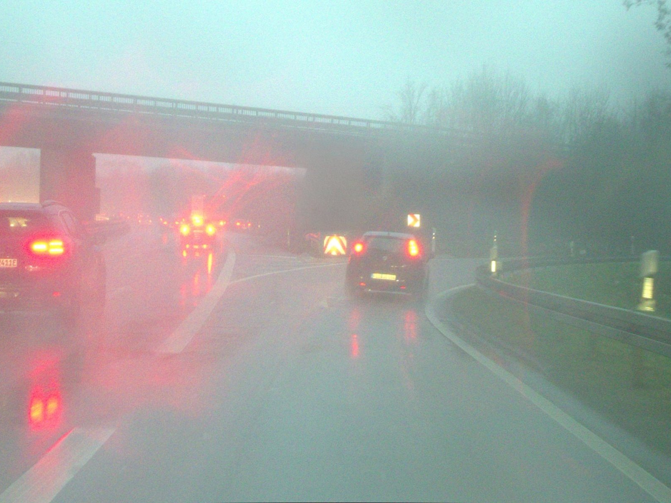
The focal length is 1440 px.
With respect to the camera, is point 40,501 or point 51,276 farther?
point 51,276

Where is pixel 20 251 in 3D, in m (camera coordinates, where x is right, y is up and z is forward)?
(-3.79, 0.00, 17.28)

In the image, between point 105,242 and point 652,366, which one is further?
point 105,242

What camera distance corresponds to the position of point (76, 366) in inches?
684

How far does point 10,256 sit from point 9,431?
208cm

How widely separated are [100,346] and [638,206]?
738 centimetres

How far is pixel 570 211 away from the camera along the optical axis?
12.9 meters

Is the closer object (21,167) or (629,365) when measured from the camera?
(629,365)

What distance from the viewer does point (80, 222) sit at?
17.3 meters

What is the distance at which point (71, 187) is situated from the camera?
1747 cm

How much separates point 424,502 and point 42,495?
2.08 meters

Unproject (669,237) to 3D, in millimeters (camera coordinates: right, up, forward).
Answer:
(2952, 124, 12715)

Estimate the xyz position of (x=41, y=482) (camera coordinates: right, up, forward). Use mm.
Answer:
(-1704, -1333, 8333)

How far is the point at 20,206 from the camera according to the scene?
17282 mm

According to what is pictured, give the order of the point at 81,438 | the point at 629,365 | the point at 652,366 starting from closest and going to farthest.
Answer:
the point at 81,438
the point at 652,366
the point at 629,365

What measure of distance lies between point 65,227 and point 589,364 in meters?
6.62

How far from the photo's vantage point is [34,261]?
17233 millimetres

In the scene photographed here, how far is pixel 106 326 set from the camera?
1738cm

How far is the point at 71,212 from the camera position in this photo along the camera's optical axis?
17216mm

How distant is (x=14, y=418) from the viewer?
17236 mm

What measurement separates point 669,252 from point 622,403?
139 cm

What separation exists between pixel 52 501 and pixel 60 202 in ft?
32.7

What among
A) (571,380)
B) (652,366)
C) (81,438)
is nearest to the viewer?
(81,438)
